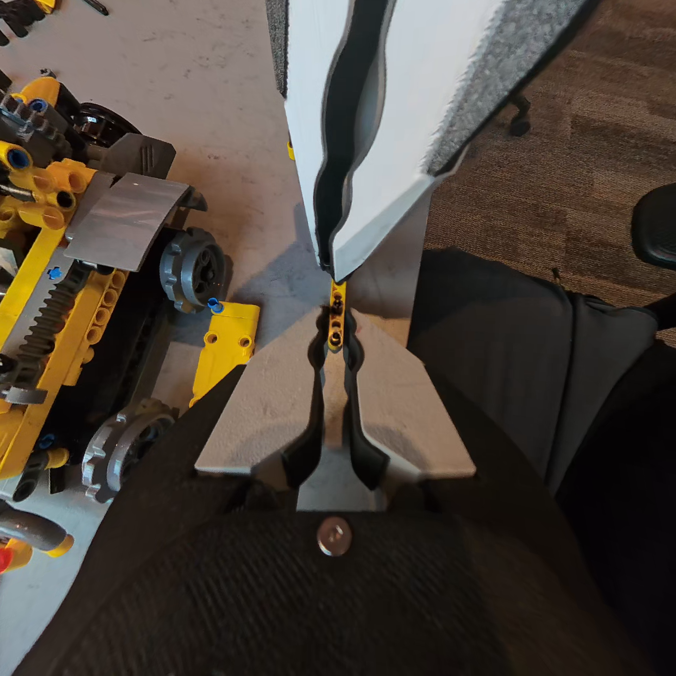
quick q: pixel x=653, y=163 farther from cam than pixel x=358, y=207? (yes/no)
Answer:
Yes.
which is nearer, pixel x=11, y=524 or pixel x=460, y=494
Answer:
Pixel x=460, y=494.
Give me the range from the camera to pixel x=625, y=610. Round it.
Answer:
16 cm.
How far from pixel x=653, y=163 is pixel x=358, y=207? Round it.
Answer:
161 cm.
